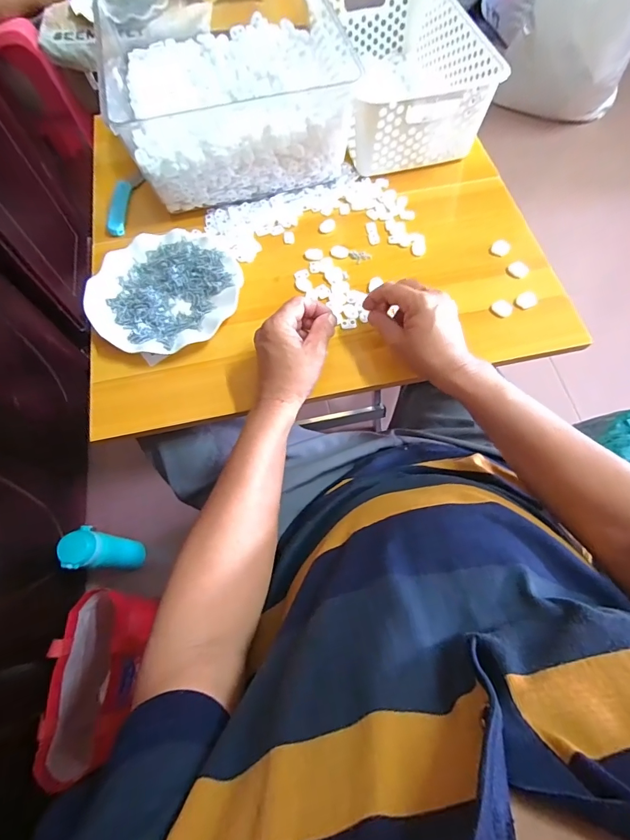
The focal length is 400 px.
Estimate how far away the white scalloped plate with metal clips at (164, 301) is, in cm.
50.5
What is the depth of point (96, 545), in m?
0.717
